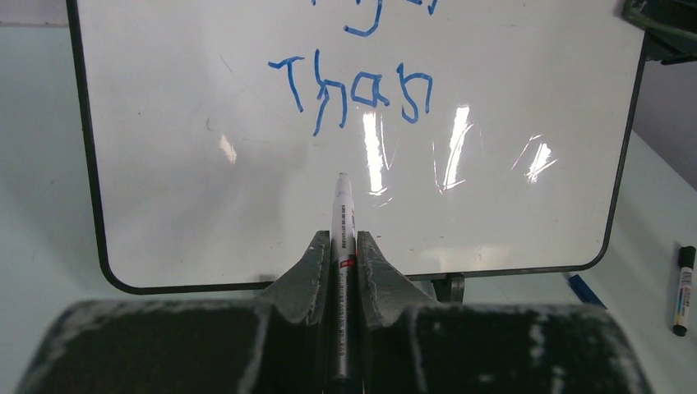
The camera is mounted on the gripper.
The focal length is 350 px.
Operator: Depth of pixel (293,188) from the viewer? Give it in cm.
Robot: 26.6
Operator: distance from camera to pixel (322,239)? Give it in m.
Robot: 0.131
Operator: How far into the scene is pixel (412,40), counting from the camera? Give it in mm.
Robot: 260
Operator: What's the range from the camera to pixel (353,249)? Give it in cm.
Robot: 12.6
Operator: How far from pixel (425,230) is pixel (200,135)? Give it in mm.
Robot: 188
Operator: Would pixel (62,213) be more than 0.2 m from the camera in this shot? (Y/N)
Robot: Y
